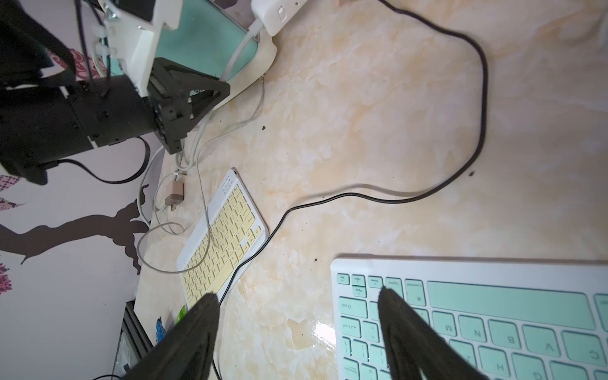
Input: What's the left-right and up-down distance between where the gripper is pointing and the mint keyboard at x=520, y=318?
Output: Needs 6.0 inches to the right and 2.1 inches down to point at the mint keyboard at x=520, y=318.
